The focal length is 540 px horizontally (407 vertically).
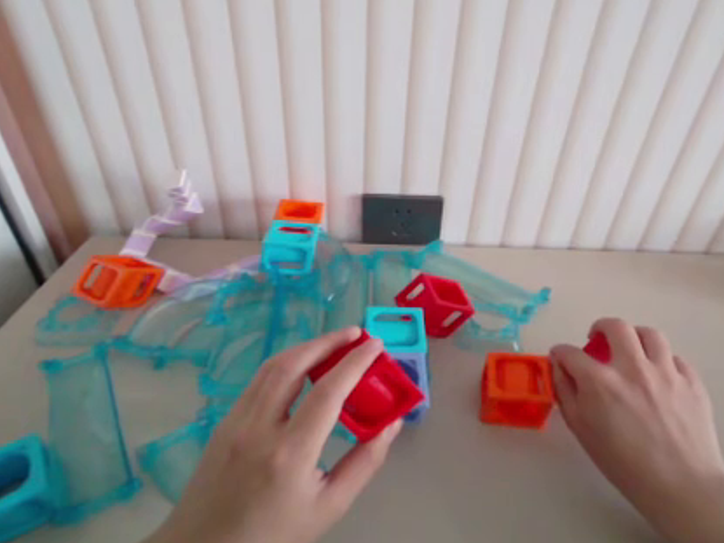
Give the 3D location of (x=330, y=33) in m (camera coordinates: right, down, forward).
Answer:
(-0.031, -0.263, 0.418)

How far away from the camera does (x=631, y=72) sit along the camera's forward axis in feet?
1.402

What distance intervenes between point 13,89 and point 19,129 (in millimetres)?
61

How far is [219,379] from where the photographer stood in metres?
0.486

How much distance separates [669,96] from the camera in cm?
44.8

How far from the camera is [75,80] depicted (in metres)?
0.490

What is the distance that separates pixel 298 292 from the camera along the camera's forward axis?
0.553 meters

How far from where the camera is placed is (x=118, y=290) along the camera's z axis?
549mm

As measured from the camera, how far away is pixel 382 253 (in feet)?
1.985

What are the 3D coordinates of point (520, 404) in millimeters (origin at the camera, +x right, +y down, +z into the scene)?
(117, 122, 453)

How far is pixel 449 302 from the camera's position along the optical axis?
49.8 cm

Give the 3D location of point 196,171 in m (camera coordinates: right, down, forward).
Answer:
(-0.177, -0.136, 0.585)

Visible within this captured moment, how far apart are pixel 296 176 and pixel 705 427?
16.85 inches

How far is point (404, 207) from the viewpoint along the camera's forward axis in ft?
1.966

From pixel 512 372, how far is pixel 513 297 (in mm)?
119

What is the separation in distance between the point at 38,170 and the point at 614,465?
0.620 meters
